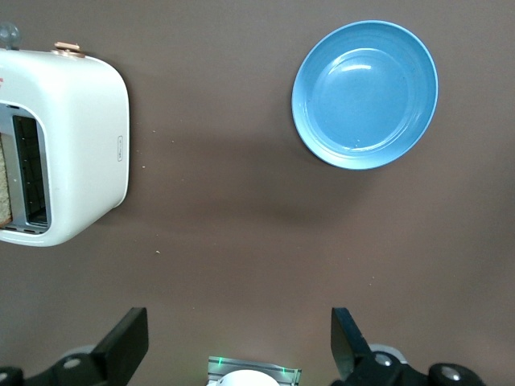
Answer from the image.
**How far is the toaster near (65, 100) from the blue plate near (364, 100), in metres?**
approx 0.378m

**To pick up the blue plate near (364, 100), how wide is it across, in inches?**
Around 7.7in across.

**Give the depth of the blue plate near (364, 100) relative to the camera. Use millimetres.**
I'd estimate 448mm.

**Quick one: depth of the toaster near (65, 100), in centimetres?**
The toaster near (65, 100) sits about 32.6cm away.

